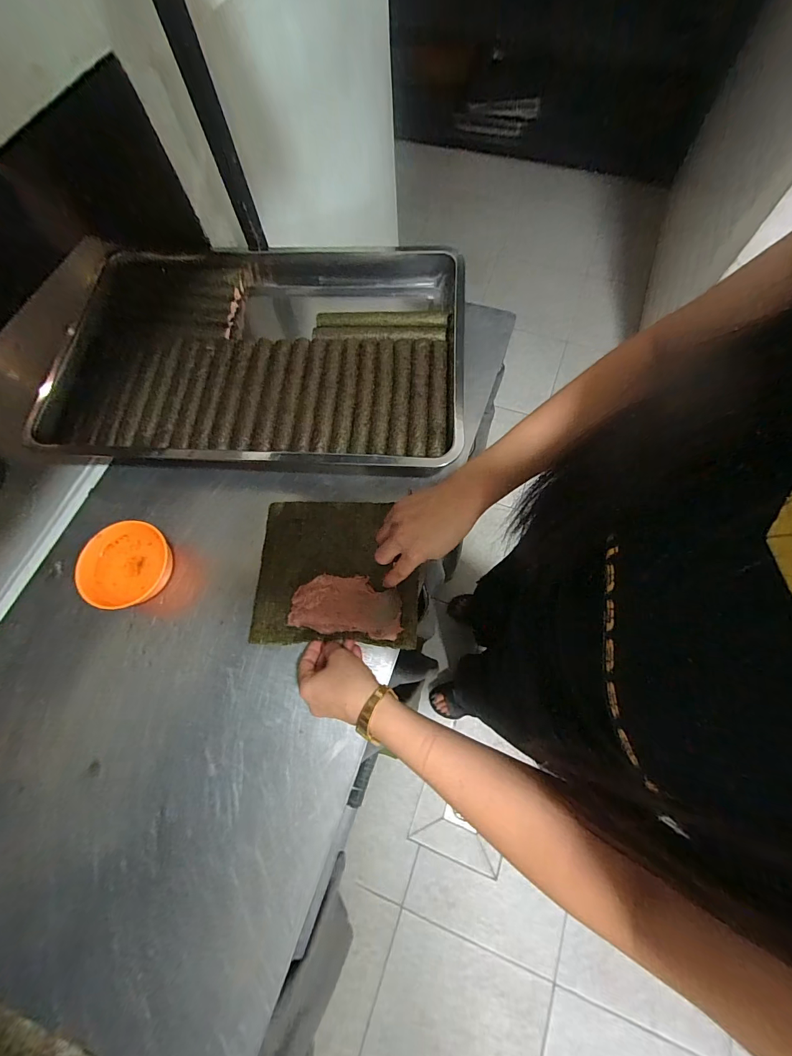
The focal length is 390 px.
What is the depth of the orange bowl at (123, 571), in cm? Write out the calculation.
Edges: (75, 565), (173, 565)
True span ≈ 12.3 cm
Span in the image = 173 - 75 = 98 px
Depth = focal length * true span / span in the image = 390 * 12.3 / 98 = 48.9 cm
